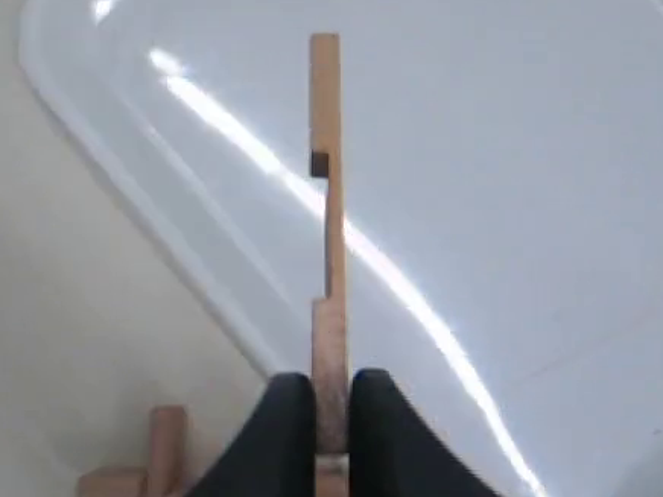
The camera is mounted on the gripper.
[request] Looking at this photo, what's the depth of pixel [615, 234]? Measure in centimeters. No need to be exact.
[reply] The camera is 25 cm from pixel [615, 234].
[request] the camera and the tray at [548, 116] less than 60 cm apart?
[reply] yes
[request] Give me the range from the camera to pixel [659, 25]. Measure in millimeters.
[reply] Roughly 264 mm.
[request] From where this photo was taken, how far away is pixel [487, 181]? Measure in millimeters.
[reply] Estimated at 249 mm.
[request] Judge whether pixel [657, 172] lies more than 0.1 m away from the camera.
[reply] yes
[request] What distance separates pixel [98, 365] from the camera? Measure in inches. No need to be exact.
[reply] I'd estimate 9 in.
